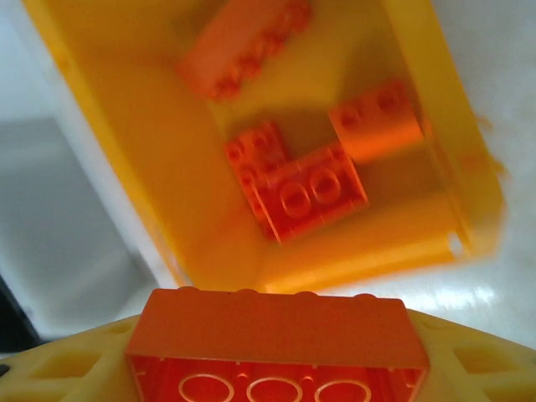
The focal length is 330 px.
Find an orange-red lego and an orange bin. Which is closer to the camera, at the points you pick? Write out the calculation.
Orange-red lego: at (244, 345), depth ≈ 6.2 cm
Orange bin: at (434, 192), depth ≈ 16.5 cm
Compare the depths: 6.2 < 16.5
Closer: orange-red lego
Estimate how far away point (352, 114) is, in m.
0.137
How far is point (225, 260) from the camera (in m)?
0.160
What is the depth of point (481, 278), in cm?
17.3
